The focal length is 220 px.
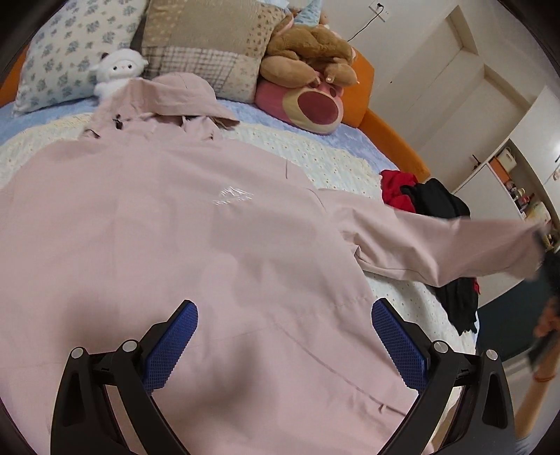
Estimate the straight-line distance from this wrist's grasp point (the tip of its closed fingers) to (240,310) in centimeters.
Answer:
8.5

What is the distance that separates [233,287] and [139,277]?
0.094 meters

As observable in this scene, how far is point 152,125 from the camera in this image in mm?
313

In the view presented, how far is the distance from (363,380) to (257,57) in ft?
2.499

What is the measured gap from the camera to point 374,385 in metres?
0.211

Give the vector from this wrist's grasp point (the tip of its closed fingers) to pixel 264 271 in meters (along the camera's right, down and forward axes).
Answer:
(-0.019, -0.003, 0.093)

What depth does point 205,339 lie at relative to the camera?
164 millimetres

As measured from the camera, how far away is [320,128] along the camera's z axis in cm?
67.0

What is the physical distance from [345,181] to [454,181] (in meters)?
2.151

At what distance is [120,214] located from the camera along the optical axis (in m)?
0.181

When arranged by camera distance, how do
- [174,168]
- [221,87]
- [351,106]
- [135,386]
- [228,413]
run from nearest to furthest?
1. [135,386]
2. [228,413]
3. [174,168]
4. [221,87]
5. [351,106]

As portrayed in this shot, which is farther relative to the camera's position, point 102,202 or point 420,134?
point 420,134

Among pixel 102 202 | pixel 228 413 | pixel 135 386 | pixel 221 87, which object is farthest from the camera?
pixel 221 87

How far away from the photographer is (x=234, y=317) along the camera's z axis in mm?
190

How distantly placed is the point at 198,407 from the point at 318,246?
0.206 meters

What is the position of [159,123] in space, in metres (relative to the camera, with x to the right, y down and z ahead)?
(-0.239, -0.230, 0.324)

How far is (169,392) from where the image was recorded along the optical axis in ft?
0.409

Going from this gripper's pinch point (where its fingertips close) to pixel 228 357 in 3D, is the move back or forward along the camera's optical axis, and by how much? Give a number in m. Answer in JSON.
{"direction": "forward", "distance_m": 0.034}

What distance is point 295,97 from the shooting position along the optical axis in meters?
0.556

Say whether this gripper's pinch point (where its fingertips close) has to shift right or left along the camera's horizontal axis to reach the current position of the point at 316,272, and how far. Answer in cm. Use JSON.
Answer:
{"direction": "right", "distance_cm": 3.8}

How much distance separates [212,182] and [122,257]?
0.138 m

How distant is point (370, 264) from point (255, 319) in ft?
0.687

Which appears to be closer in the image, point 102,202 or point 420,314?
point 102,202

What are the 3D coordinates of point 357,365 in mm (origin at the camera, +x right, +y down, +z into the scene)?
(91, 151, 218)

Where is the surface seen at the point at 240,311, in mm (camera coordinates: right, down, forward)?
(-40, 68, 197)

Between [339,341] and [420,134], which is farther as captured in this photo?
[420,134]

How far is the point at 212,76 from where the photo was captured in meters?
0.423
